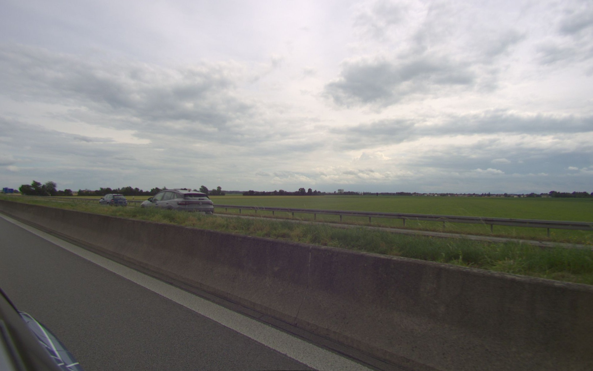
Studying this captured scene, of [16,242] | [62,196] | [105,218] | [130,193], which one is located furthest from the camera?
[62,196]

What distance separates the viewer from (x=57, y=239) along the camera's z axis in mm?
9352

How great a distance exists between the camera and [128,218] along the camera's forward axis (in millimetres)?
7594

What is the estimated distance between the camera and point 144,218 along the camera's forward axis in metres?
7.53

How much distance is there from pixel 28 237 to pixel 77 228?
2.10 m

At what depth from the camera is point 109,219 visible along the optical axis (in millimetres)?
7826

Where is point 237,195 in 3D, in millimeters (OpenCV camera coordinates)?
(-1948, 381, 11058)

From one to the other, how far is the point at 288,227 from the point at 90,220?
8.48m

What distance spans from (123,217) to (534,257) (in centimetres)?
835

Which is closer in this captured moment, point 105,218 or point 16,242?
point 105,218

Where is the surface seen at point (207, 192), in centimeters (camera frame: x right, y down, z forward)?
(-329, 30, 1199)

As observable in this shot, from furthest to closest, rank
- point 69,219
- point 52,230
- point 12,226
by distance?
point 12,226, point 52,230, point 69,219

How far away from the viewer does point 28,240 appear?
945 cm

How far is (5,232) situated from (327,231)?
1221 centimetres

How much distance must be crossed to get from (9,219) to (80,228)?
12302mm

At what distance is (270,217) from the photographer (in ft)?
19.2

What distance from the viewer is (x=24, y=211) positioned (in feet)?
54.0

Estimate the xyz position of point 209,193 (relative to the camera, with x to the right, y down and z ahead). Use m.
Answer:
(-3.09, 0.33, 11.58)

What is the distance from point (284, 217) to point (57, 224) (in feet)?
33.3

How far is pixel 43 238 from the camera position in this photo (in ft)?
32.0

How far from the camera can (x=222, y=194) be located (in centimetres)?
1118

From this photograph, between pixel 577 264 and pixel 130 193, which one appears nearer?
pixel 577 264

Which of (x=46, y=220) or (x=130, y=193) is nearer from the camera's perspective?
(x=46, y=220)
